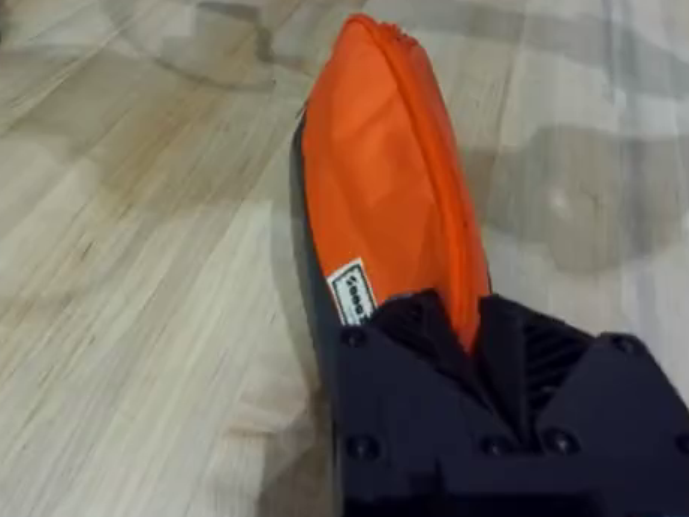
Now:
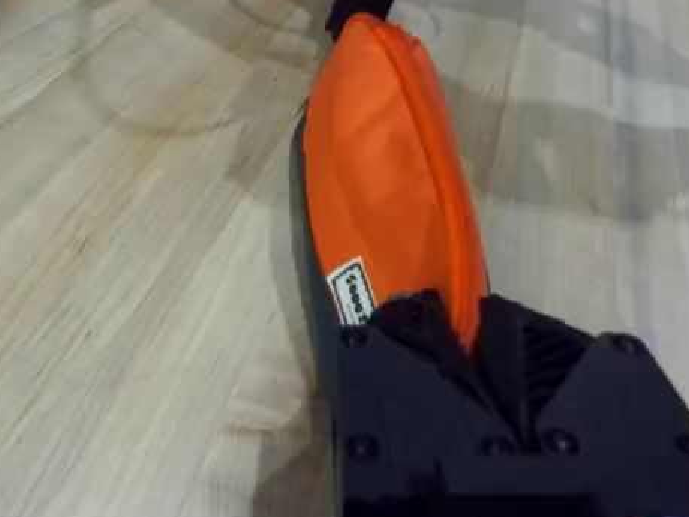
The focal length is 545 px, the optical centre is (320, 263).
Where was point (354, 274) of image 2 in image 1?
[354, 276]
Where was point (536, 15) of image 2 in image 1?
[536, 13]
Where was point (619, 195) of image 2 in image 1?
[622, 191]
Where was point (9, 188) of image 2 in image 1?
[12, 196]
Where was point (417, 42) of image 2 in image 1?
[414, 42]
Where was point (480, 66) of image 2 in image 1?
[480, 64]
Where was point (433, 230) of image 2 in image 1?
[431, 230]
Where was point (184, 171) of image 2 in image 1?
[185, 176]
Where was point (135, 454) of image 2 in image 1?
[140, 459]
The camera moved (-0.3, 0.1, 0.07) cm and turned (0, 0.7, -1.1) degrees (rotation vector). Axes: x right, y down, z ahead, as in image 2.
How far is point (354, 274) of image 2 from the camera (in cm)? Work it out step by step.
Match in image 1: (354, 276)
Lens distortion: small
Without the rotation = (354, 276) rotated by (0, -0.7, 1.1) degrees = (347, 277)
Disparity in x = 347 − 354 = -7 px, too small to triangulate
Estimated depth ≈ 23.2 cm
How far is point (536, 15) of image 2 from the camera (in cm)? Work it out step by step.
Match in image 1: (536, 13)
Lens distortion: small
Without the rotation = (536, 13) rotated by (0, -0.7, 1.1) degrees = (533, 18)
Disparity in x = 533 − 536 = -3 px, too small to triangulate
Estimated depth ≈ 53.0 cm
